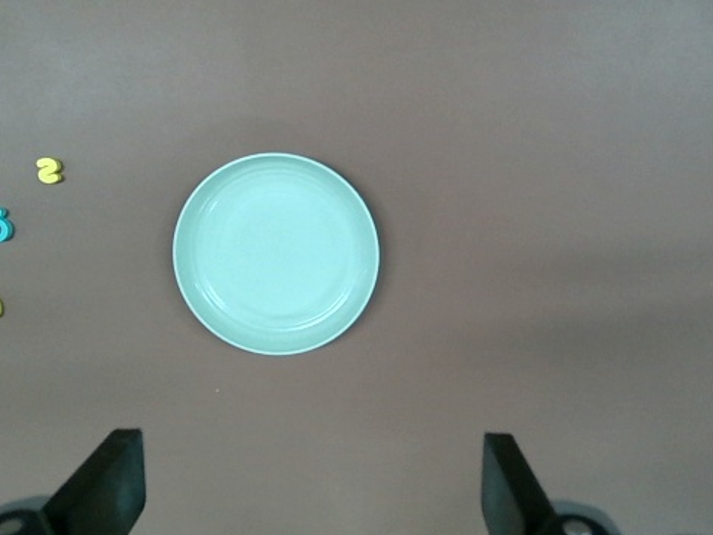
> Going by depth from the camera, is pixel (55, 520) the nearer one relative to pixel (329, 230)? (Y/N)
Y
